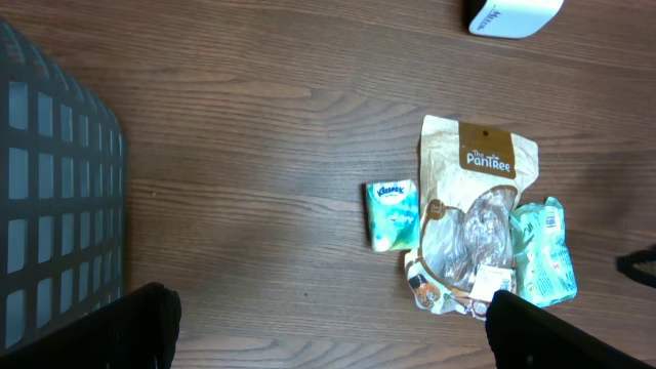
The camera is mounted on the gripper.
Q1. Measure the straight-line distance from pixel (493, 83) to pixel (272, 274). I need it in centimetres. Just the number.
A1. 35.7

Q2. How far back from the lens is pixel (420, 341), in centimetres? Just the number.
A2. 39.4

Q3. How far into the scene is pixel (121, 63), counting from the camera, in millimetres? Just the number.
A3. 355

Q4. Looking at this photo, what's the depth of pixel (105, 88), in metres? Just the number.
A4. 0.352

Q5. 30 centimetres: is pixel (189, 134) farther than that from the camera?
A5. Yes.

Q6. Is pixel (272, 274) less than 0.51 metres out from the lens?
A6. Yes.

